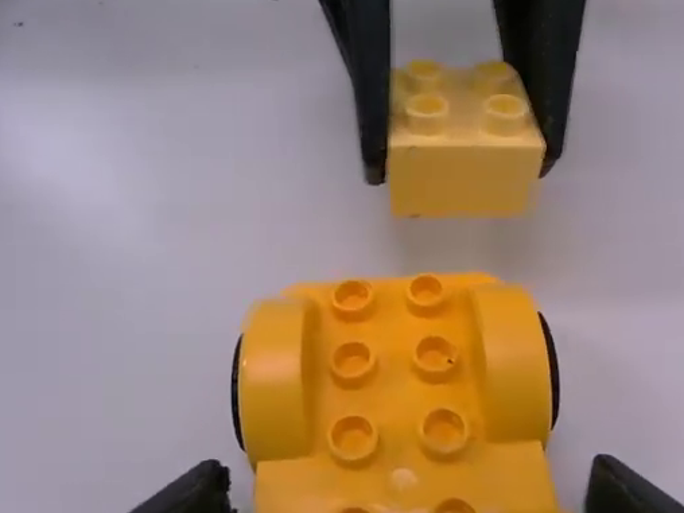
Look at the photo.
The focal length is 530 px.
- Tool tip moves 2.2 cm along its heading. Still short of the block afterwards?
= yes
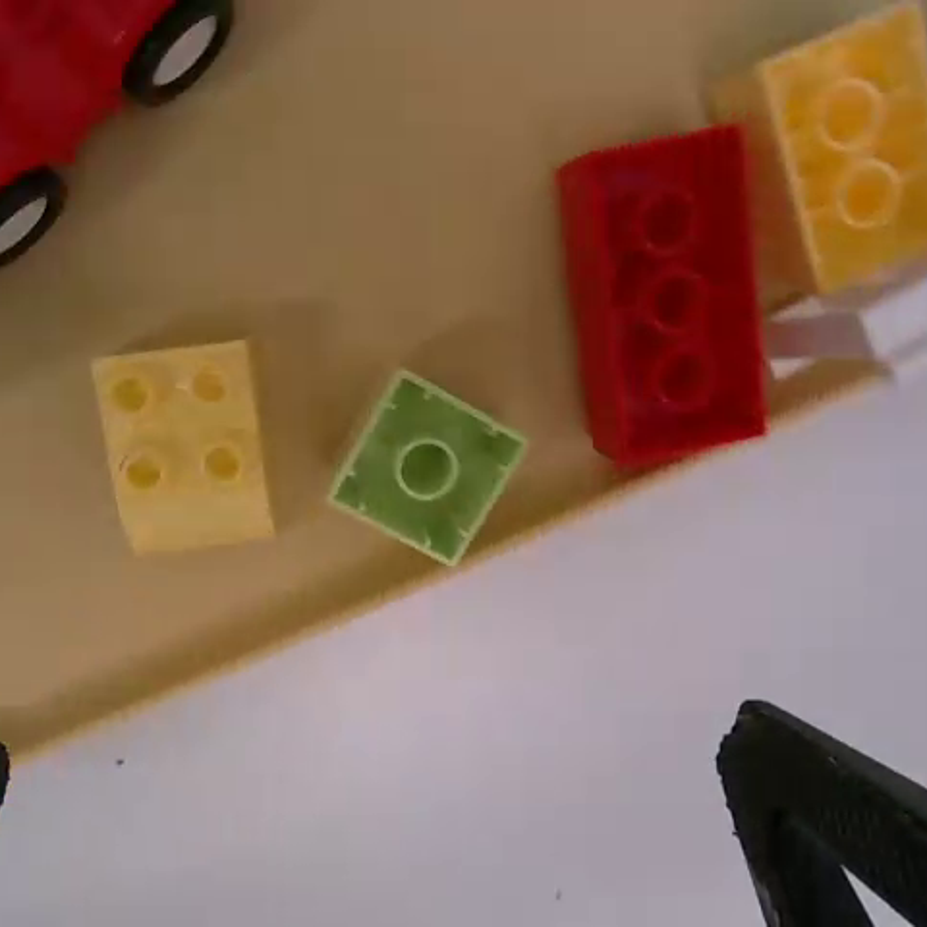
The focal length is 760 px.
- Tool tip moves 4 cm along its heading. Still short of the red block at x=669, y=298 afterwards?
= yes
